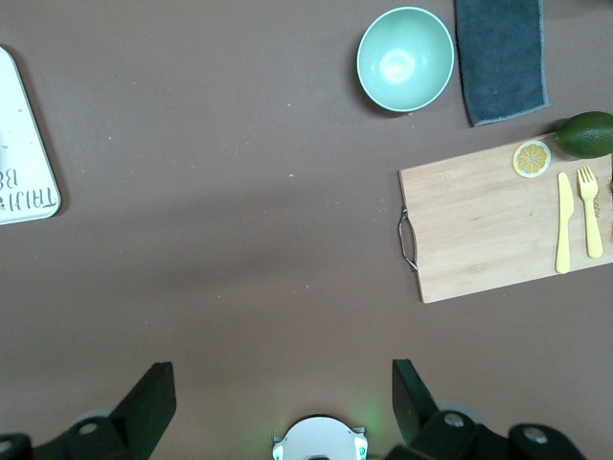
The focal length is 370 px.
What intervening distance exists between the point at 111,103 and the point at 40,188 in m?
0.183

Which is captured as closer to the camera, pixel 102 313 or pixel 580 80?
pixel 580 80

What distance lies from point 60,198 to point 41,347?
29.2 centimetres

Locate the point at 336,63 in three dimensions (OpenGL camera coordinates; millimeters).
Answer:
(42, 250, -551)

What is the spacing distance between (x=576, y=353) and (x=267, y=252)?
23.57 inches

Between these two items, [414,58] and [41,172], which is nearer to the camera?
[414,58]

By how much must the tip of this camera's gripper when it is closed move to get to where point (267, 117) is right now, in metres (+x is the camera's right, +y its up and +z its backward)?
(-0.052, 0.236, -0.408)

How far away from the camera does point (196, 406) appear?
2.345ft

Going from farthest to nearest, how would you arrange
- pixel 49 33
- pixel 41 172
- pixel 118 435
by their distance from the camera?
pixel 41 172 → pixel 49 33 → pixel 118 435

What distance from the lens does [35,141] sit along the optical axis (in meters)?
0.574

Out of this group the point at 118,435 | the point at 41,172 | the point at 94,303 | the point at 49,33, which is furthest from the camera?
the point at 94,303

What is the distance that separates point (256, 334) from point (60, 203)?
1.302 feet

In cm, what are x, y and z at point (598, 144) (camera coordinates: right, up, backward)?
(40.9, 12.3, -51.9)

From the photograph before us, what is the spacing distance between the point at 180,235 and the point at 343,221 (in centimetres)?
27.4

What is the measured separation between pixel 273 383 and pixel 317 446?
0.439 ft

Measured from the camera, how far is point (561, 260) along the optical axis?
62.3 cm

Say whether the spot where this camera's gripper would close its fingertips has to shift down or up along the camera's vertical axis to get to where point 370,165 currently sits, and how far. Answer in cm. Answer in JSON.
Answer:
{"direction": "up", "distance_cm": 16.5}

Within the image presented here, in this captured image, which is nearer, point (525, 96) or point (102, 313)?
point (525, 96)

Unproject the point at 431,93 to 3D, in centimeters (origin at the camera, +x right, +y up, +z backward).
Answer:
(17.6, 19.7, -52.8)

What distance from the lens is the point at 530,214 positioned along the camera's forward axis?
605 millimetres

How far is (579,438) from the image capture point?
0.732m

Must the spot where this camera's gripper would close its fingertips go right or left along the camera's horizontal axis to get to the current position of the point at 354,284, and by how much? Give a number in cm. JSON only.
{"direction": "right", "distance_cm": 9.1}

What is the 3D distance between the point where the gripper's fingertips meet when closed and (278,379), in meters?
0.579

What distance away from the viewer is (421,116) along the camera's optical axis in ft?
1.874

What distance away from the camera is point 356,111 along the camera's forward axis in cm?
56.9

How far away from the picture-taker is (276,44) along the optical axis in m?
0.544

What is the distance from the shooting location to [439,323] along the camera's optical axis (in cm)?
66.4
